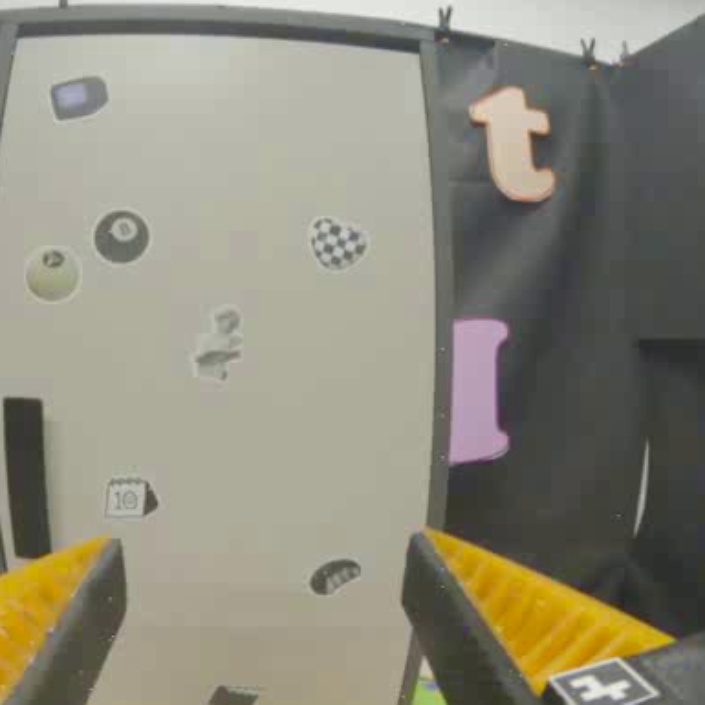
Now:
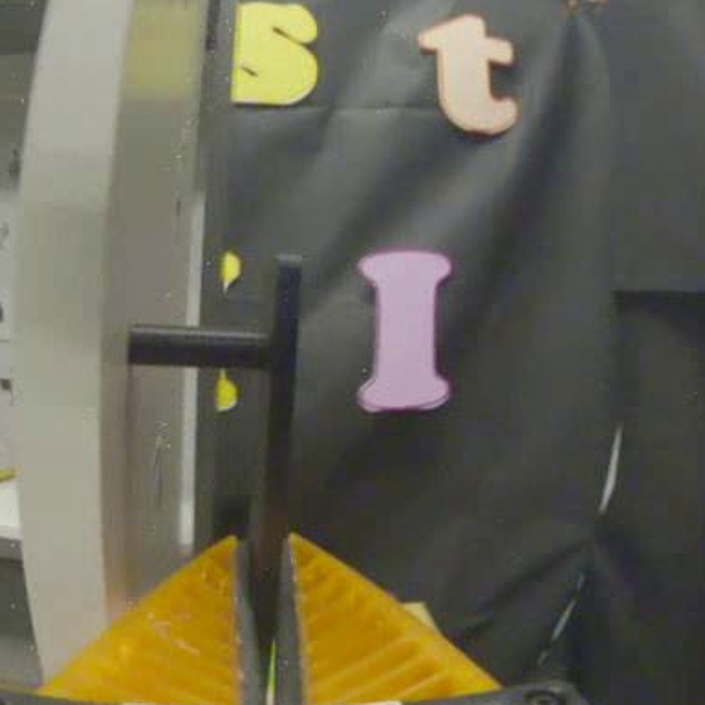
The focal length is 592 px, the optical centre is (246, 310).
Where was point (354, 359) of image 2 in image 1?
hidden
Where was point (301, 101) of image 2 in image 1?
hidden
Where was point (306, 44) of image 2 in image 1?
hidden
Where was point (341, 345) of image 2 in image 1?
hidden
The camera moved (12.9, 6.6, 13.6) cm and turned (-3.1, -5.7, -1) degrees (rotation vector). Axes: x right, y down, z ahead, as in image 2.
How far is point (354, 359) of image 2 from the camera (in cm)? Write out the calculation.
In image 1: hidden, so can't triangulate
Depth ≈ 96.8 cm
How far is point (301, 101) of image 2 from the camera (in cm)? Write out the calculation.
In image 1: hidden, so can't triangulate
Depth ≈ 98.0 cm
